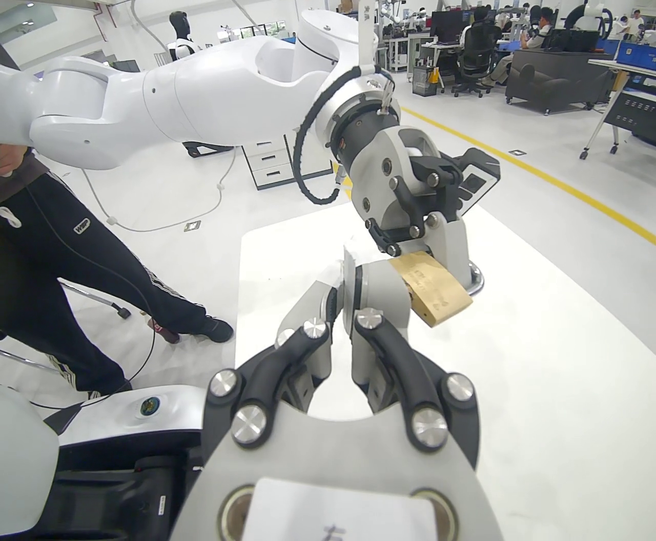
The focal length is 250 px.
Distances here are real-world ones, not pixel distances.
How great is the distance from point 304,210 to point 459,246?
1.990 m

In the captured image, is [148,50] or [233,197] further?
[148,50]

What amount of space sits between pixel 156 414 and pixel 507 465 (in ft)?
2.648

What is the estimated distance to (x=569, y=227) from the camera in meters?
1.420

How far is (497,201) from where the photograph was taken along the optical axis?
170.8 centimetres

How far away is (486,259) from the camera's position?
46.5 centimetres

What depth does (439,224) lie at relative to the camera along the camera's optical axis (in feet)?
0.513

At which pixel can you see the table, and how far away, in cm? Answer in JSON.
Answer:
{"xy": [537, 334], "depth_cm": 34.8}

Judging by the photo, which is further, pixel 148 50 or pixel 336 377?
pixel 148 50

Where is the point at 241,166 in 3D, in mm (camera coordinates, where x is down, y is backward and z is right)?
(-1166, -3070, -1142)

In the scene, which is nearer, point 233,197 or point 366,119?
point 366,119

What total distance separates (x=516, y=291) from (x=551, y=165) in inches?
92.96

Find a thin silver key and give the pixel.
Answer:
[348,263]

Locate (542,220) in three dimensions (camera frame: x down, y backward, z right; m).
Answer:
(-0.234, -1.501, 1.351)

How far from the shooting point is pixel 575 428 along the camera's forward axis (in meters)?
0.258

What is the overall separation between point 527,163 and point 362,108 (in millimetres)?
2597

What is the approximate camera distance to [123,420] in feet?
2.081

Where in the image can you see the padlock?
(434,296)

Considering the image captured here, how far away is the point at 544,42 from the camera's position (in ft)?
9.165

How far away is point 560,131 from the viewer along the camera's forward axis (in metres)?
2.456
